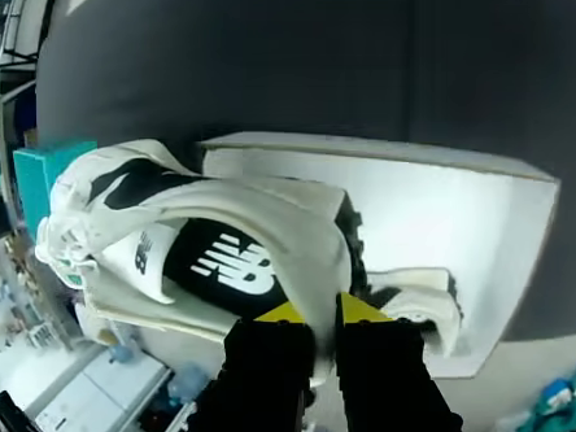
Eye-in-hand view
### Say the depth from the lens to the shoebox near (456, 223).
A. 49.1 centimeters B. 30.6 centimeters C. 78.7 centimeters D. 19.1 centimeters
B.

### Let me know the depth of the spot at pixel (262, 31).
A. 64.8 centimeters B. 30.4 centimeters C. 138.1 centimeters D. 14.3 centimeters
B.

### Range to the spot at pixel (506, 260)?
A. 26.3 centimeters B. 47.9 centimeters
A.

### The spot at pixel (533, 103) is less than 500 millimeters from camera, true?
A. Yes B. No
A.

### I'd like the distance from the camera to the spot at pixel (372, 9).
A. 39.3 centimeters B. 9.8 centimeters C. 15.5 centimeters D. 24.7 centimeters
D.

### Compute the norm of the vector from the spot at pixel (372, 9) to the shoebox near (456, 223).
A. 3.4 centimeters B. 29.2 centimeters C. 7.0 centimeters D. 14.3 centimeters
B.

